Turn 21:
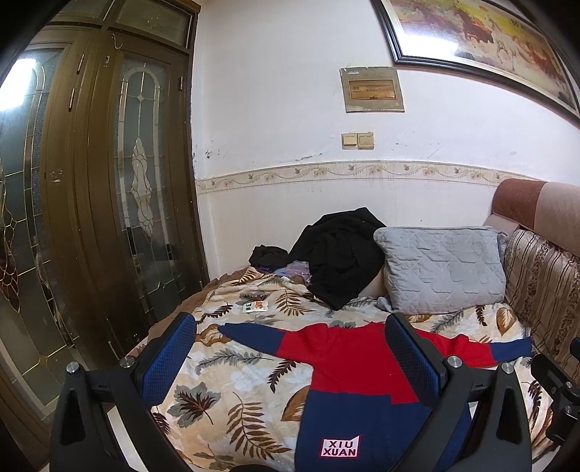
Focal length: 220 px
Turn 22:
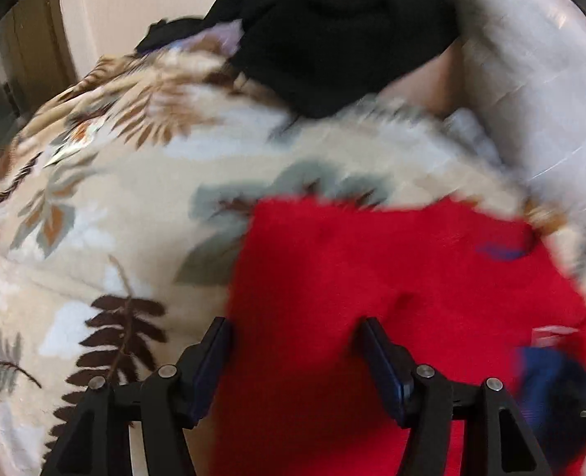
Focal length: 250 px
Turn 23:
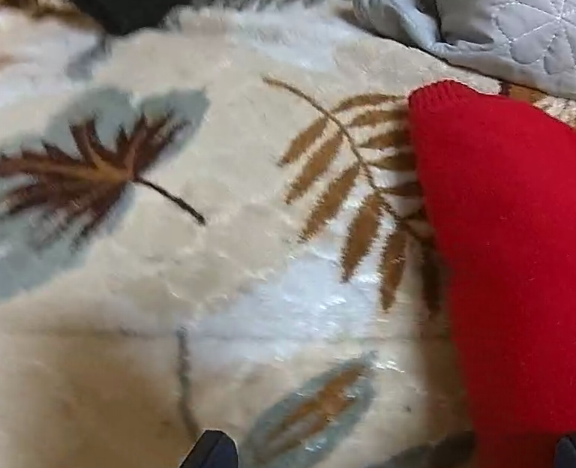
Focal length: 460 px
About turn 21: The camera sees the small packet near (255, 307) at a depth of 86.8 centimeters.
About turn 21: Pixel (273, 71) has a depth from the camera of 105.1 centimeters.
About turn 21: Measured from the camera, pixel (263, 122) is 118.6 centimeters away.
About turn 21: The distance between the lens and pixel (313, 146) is 113.9 centimeters.
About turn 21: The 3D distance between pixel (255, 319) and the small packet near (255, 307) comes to 7.8 centimeters.
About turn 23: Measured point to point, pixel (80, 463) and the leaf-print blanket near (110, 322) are 5.4 centimeters apart.
